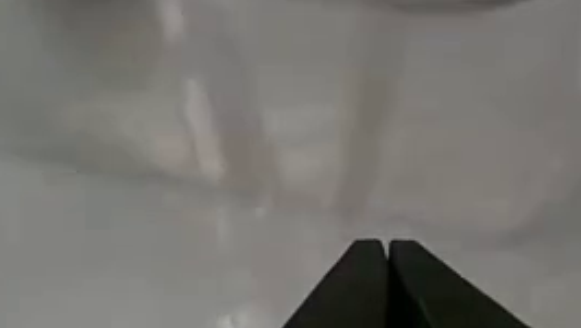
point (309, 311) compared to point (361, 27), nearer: point (309, 311)
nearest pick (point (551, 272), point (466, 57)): point (551, 272)
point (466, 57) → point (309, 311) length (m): 0.134
